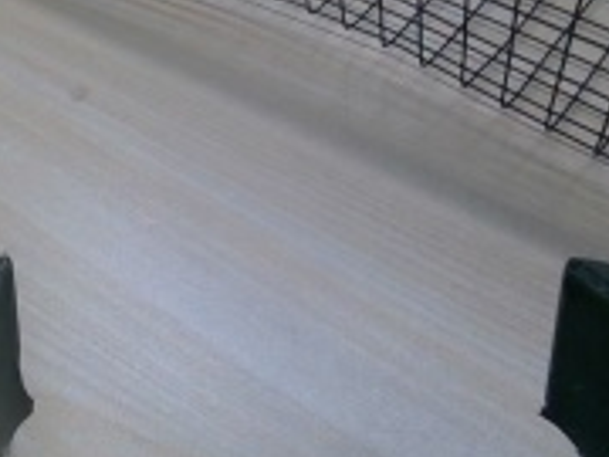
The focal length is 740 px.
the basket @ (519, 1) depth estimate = 0.20 m
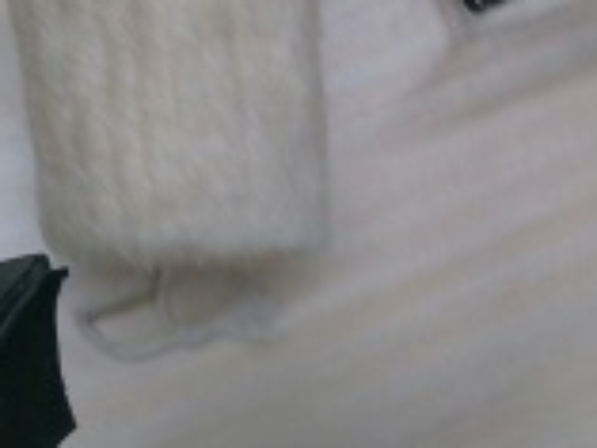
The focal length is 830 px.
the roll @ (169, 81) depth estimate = 0.15 m
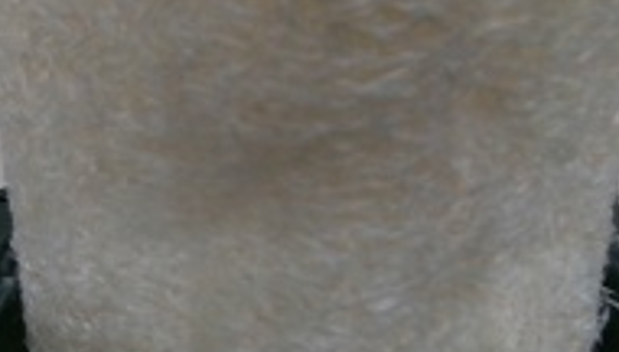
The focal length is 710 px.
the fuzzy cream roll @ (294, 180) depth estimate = 0.04 m
